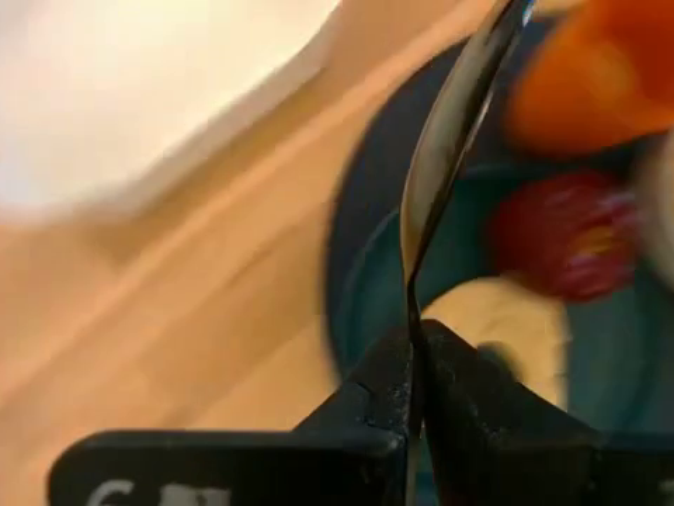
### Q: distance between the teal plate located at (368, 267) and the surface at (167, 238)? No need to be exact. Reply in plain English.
The actual distance between the teal plate located at (368, 267) and the surface at (167, 238) is close to 12 centimetres.

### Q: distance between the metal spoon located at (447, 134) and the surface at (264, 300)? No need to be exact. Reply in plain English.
The actual distance between the metal spoon located at (447, 134) and the surface at (264, 300) is close to 20 centimetres.

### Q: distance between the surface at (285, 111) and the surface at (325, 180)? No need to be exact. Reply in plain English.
The actual distance between the surface at (285, 111) and the surface at (325, 180) is close to 5 centimetres.

